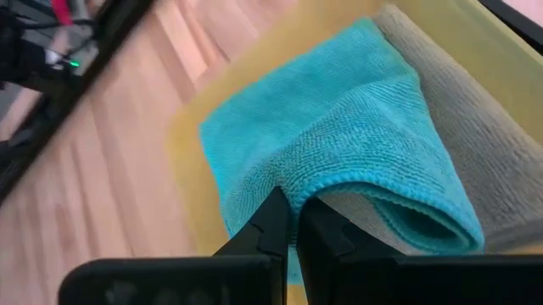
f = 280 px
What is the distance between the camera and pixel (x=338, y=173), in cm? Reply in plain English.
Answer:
Pixel (x=338, y=173) is at a depth of 9.8 cm.
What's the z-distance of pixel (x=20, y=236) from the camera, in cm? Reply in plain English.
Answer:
The distance from the camera to pixel (x=20, y=236) is 45.1 cm.
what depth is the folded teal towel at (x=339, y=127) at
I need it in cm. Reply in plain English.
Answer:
The camera is separated from the folded teal towel at (x=339, y=127) by 11.9 cm.
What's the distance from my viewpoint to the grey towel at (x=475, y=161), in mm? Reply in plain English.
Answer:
Measured from the camera, the grey towel at (x=475, y=161) is 137 mm away.
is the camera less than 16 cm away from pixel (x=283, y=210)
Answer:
yes
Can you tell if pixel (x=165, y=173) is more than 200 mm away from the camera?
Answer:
yes
